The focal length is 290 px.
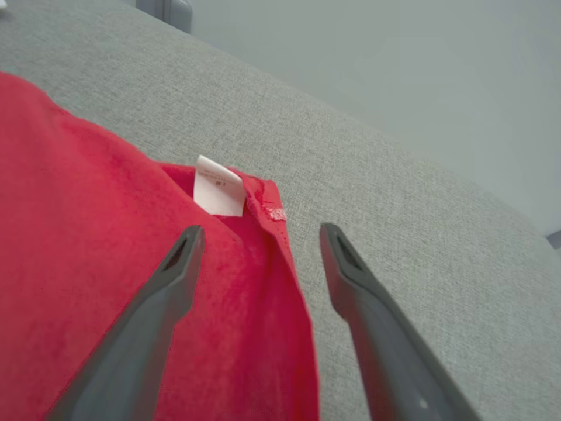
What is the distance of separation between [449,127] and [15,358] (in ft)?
2.158

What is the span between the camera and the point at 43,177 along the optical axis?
0.111m

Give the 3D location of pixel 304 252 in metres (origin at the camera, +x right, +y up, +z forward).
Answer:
(0.013, -0.023, 0.160)

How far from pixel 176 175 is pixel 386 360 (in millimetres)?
116

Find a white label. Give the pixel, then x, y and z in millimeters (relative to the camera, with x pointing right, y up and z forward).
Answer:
(218, 186), at (-29, 11, 136)

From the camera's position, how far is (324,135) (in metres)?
0.229

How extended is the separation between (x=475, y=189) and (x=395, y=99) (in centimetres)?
32.1

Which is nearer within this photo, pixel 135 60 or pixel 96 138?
pixel 96 138

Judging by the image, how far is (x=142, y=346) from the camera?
61 millimetres

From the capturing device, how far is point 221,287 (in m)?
0.123

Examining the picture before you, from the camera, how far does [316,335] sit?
13.9 cm

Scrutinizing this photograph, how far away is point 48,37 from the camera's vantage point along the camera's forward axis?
166mm

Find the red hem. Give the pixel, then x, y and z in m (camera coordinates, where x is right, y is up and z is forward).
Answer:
(284, 264), at (0.002, -0.025, 0.136)

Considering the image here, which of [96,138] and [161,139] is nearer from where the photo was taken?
[96,138]

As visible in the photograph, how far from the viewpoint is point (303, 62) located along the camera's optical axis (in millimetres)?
533

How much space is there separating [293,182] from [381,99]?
0.451 m

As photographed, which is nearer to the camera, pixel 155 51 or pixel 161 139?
pixel 161 139

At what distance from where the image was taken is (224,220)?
139mm

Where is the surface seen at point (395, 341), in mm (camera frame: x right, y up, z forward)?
(25, -29, 66)
